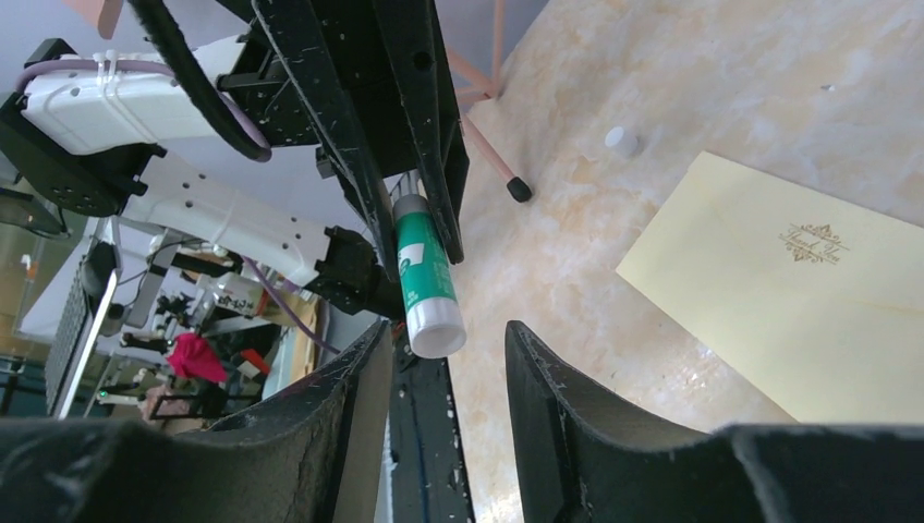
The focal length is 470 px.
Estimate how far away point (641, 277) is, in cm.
35.0
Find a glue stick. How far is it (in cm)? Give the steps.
Pixel: (432, 307)
Edges: (401, 280), (449, 271)
Size in pixels = √((449 − 401)² + (280 − 271)²) = 49 px
Actual size ≈ 1.8 cm
Depth = focal length × actual size / size in pixels = 470 × 1.8 / 49 = 17.3 cm
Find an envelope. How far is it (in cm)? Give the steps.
Pixel: (778, 267)
Edges: (756, 384), (823, 194)
Size in pixels = √((823 − 756)² + (384 − 194)²) = 201 px
Actual size ≈ 11.6 cm
Depth = focal length × actual size / size in pixels = 470 × 11.6 / 201 = 27.1 cm
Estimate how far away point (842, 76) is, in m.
0.283
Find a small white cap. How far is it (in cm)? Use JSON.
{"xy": [620, 141], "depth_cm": 39.8}
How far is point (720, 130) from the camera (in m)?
0.340
